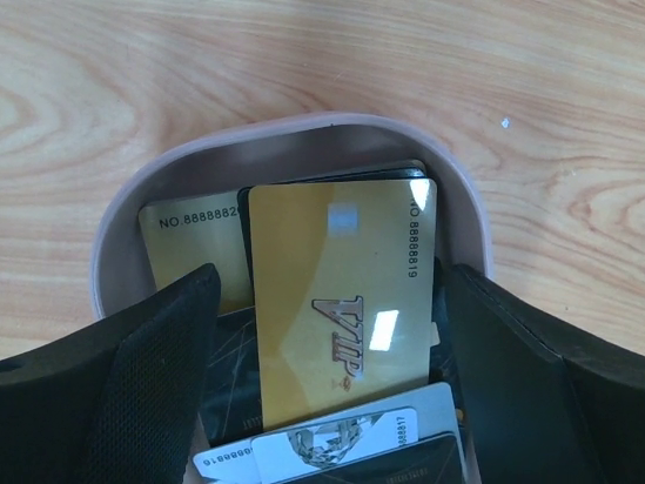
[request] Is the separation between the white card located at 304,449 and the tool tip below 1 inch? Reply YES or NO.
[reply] NO
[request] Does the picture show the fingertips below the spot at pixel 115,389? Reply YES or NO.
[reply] NO
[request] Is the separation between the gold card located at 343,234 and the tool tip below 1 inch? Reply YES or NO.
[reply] YES
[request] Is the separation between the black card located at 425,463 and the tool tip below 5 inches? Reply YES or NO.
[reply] YES
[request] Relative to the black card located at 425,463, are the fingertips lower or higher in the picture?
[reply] higher
